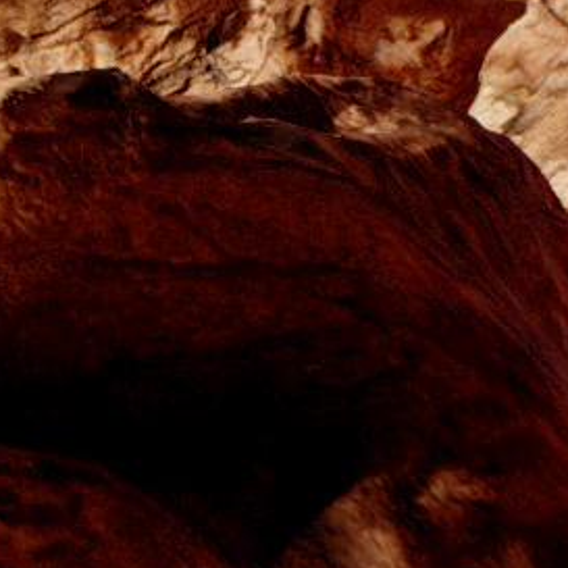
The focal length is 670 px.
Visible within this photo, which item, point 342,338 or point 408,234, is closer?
point 342,338

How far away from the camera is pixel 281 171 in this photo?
5714 mm

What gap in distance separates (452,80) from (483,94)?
15.3 ft

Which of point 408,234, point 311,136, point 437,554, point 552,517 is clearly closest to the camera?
point 437,554

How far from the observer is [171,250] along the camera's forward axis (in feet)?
15.7

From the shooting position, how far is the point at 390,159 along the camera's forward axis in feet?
28.9

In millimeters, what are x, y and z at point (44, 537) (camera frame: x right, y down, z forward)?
(-1552, 1646, 4067)

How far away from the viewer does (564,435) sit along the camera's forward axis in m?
6.13

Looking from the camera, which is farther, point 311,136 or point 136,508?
point 311,136

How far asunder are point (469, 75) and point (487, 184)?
2289 cm

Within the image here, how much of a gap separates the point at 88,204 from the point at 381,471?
112 inches

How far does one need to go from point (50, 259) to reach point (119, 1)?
27.4 meters

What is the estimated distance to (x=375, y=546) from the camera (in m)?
4.57

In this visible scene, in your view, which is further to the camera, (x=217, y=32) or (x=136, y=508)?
(x=217, y=32)

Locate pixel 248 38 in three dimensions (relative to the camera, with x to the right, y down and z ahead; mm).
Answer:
(-1736, -10563, 29070)

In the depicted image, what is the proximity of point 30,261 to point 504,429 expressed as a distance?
389cm

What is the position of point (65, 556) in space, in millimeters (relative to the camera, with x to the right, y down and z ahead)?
(-1422, 1771, 4102)

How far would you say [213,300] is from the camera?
16.1 ft

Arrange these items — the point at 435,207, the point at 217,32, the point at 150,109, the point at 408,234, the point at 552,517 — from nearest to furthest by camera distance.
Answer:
the point at 150,109
the point at 552,517
the point at 408,234
the point at 435,207
the point at 217,32

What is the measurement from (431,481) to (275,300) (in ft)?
5.54

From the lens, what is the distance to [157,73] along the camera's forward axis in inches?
1134

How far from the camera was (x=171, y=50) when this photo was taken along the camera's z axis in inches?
1138

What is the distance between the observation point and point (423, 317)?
5788mm
